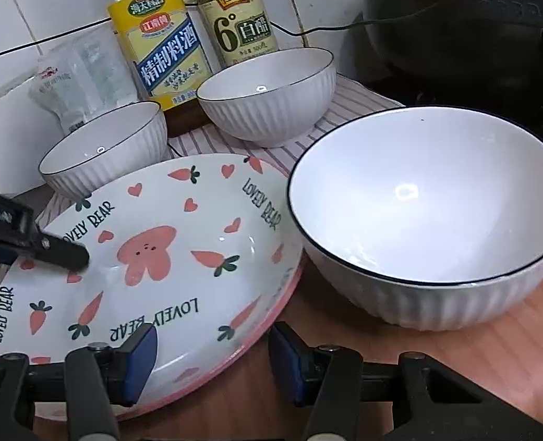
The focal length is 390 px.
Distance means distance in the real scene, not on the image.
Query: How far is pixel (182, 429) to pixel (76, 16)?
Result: approximately 43.1 centimetres
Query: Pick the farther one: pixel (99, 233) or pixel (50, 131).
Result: pixel (50, 131)
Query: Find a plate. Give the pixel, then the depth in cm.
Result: (166, 259), 22.8 centimetres
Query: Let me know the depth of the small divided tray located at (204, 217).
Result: I don't see the small divided tray anywhere in the frame.
